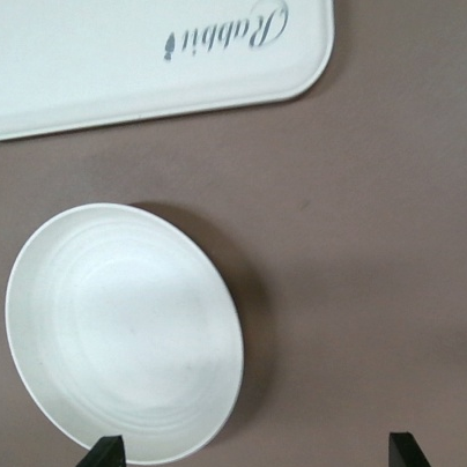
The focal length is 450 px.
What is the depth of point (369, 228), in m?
0.283
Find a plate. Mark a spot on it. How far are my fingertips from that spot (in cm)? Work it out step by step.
Where the fingertips would meet: pixel (257, 442), depth: about 16.4 cm
Plate: pixel (123, 328), depth: about 34.5 cm
Forward = object depth - fingertip depth = 34.5 - 16.4 = 18.1 cm
Right of the fingertips: about -11.6 cm
Down from the fingertips: about -2.1 cm
Total distance = sqrt(forward^2 + right^2 + down^2) = sqrt(18.1^2 + (-11.6)^2 + (-2.1)^2) = 21.6 cm
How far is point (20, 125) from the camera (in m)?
0.332
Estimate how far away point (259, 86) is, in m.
0.280
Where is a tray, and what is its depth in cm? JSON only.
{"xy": [123, 59], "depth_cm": 30.0}
